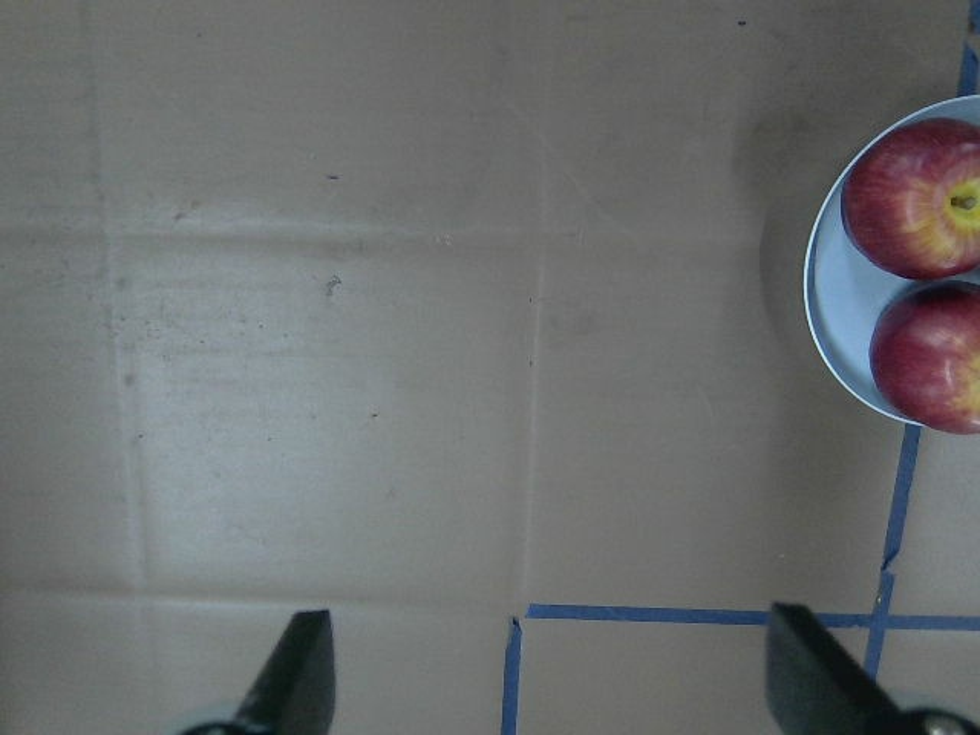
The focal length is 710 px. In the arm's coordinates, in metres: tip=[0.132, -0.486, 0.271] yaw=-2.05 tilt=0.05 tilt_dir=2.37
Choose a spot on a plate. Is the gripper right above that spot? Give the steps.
Plate: at (846, 290)
Where the gripper would land: (519, 393)
Gap right in the image: about 0.188 m
Gap up in the image: about 0.058 m
Image right, in the arm's axes = (cos(yaw), sin(yaw)) = (cos(-2.05), sin(-2.05)) = (-0.461, -0.887)
Image up, in the arm's axes = (-sin(yaw), cos(yaw)) = (0.887, -0.461)
Move = gap right * image right + gap up * image up = 0.188 * (-0.461, -0.887) + 0.058 * (0.887, -0.461) = (-0.035, -0.193) m
New position = tip + move = (0.132, -0.486) + (-0.035, -0.193) = (0.097, -0.679) m
Length of the move = sqrt((-0.035)^2 + (-0.193)^2) = 0.196 m
Lined up (within 0.02 m)? 0.196 >= 0.02, so no
